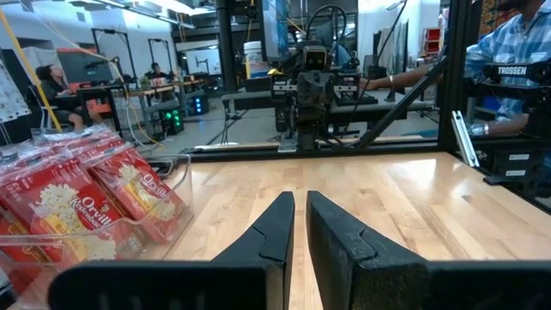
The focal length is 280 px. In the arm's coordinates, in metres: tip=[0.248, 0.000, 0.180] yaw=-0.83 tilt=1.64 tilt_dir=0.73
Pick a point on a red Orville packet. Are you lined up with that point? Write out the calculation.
Red Orville packet: pixel (126, 176)
Spot straight below the gripper: below the picture
Offset right in the picture ≈ -0.251 m
Offset up in the picture ≈ 0.306 m
Picture right, in the arm's axes = (cos(yaw), sin(yaw)) = (cos(-0.83), sin(-0.83)) = (0.675, -0.738)
Picture up, in the arm's axes = (-sin(yaw), cos(yaw)) = (0.738, 0.675)
Move = offset right * picture right + offset up * picture up = -0.251 * (0.675, -0.738) + 0.306 * (0.738, 0.675) = (0.056, 0.392) m
Goal = tip + move = (0.248, 0.000) + (0.056, 0.392) = (0.304, 0.392) m
Length of the move = sqrt(0.056^2 + 0.392^2) = 0.396 m
Lined up (within 0.02 m)? 0.396 >= 0.02, so no
